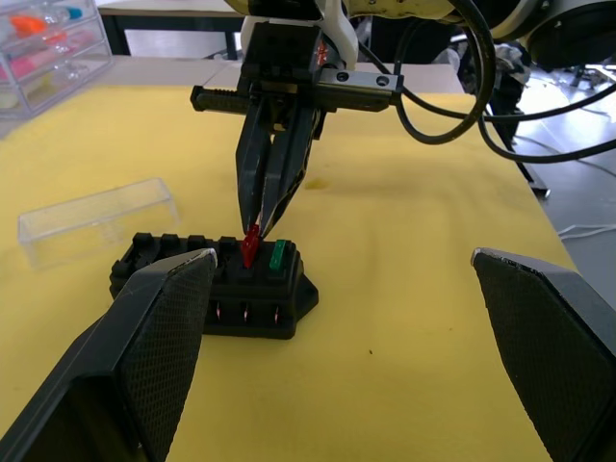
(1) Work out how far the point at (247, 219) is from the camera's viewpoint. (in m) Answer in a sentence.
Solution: Seen from the camera, the point at (247, 219) lies at a depth of 0.185 m.
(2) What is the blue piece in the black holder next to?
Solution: That piece is green, not blue; it's next to a red one.
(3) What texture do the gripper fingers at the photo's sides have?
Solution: Their inner faces have a fine, ridged texture.
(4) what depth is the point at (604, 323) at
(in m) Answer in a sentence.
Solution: In this image, the depth of the point at (604, 323) is roughly 0.062 m.
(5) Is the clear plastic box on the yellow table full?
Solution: No, it looks empty.
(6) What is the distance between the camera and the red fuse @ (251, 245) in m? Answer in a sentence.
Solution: From the viewpoint of this photo, the red fuse @ (251, 245) is 0.179 m away.
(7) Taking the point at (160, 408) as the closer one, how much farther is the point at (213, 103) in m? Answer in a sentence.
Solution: Along the optical axis, the point at (213, 103) is offset behind the point at (160, 408) by 0.177 m.
